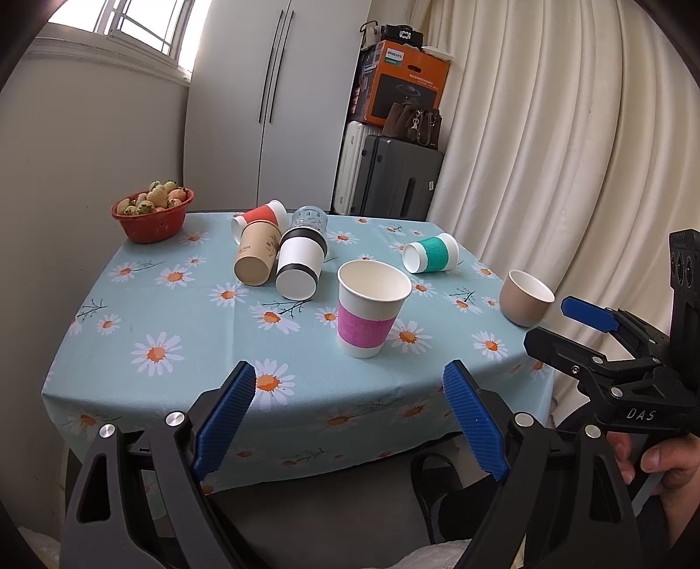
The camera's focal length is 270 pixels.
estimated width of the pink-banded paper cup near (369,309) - 2.5 in
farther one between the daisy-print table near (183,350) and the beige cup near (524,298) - the beige cup
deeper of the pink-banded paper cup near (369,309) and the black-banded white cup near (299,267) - the black-banded white cup
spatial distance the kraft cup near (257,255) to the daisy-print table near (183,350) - 6.2 in
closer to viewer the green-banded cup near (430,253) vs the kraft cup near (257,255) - the kraft cup
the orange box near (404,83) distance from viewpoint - 45.3 in
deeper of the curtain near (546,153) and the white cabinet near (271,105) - the white cabinet
